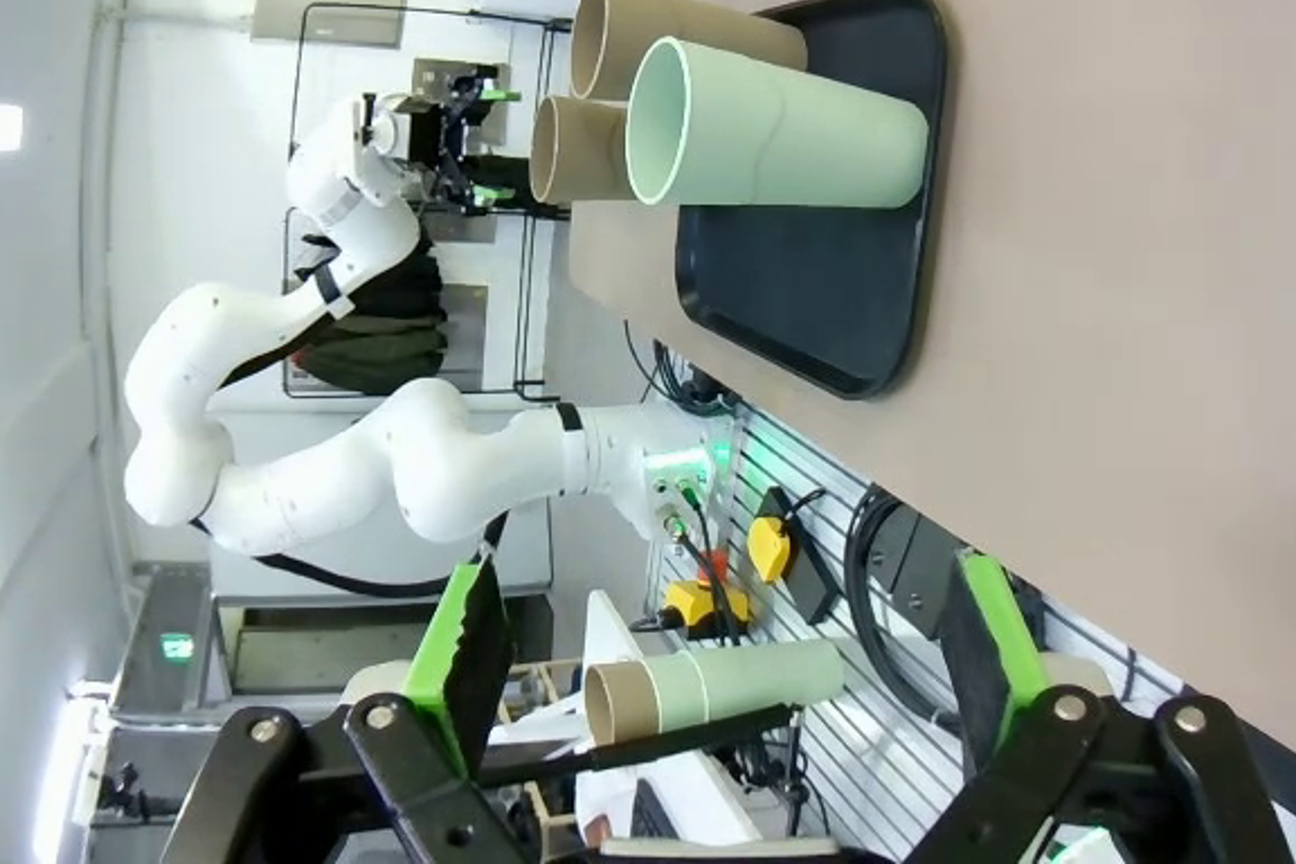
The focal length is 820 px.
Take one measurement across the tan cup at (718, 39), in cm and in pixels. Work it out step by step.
Real size ≈ 16.7 cm
Opposite edges: (572, 39), (802, 39)
Apparent size = 802 − 572 = 230 px
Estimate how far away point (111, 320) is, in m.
3.620
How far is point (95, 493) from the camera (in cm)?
356.2
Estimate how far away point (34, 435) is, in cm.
266.4
